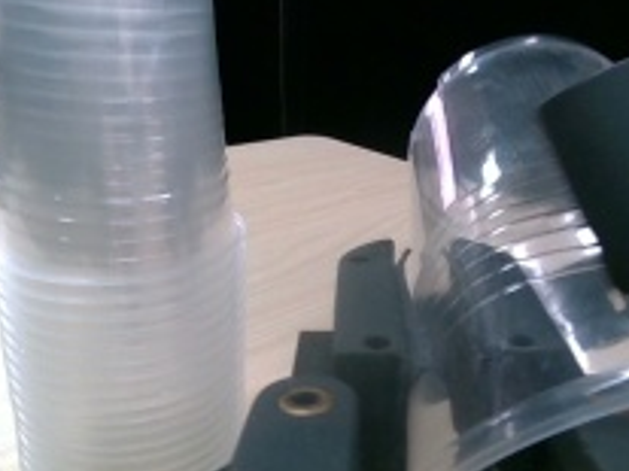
* **closer: the spot at (x=253, y=86) or the spot at (x=44, y=80):** the spot at (x=44, y=80)
* **the spot at (x=293, y=104) camera distance:** 52 inches
* **the spot at (x=384, y=314) distance from lens:** 4 inches
